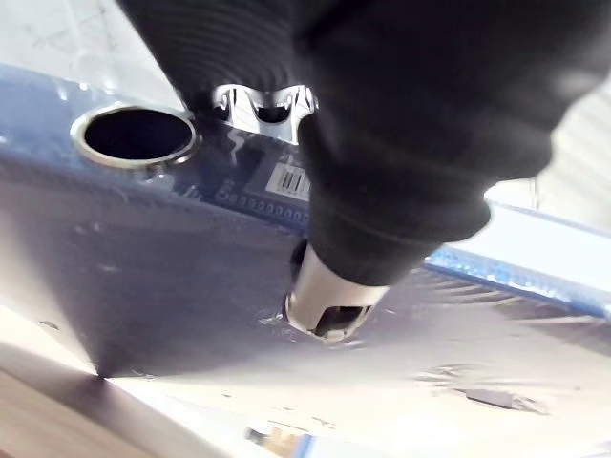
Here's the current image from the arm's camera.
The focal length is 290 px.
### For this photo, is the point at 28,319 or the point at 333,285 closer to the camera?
the point at 333,285

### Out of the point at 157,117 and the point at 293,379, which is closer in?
the point at 157,117

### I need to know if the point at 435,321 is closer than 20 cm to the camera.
yes

